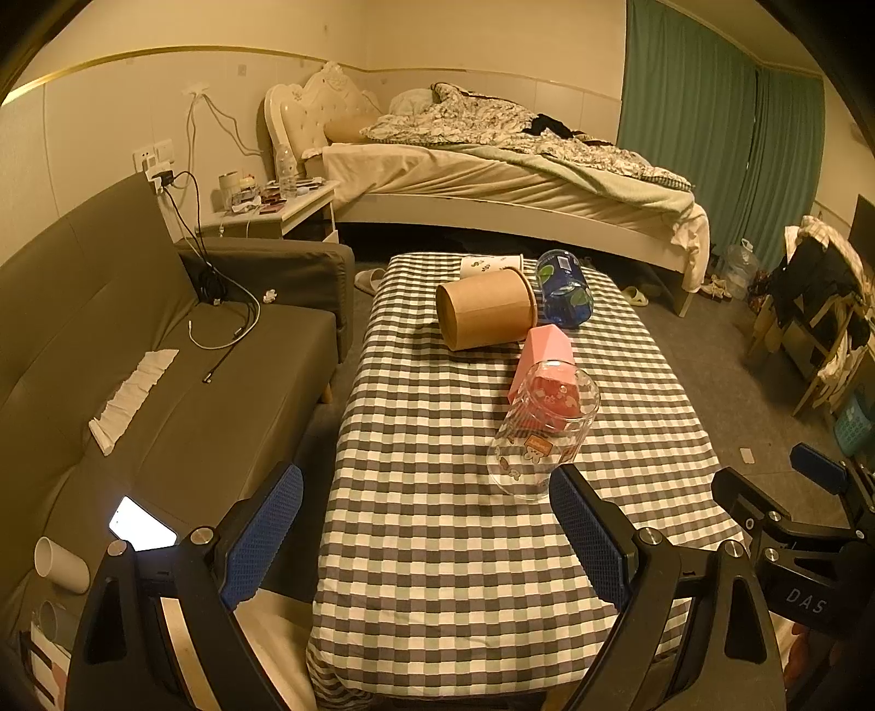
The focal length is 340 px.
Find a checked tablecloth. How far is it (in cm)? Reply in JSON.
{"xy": [438, 547], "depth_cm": 22.1}
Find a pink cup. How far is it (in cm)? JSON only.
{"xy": [539, 359], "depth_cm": 28.6}
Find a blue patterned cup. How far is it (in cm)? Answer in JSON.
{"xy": [564, 287], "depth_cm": 38.0}
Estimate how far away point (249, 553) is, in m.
0.070
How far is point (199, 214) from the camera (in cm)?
91.3
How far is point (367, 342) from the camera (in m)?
0.381
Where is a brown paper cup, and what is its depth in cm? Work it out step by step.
Location: (484, 307)
Opposite edges: (480, 272), (492, 346)
Span in the image = √((492 - 480)² + (346 - 272)²) = 75 px
Real span ≈ 7.9 cm
Distance = focal length × real span / span in the image = 340 × 7.9 / 75 = 35.8 cm
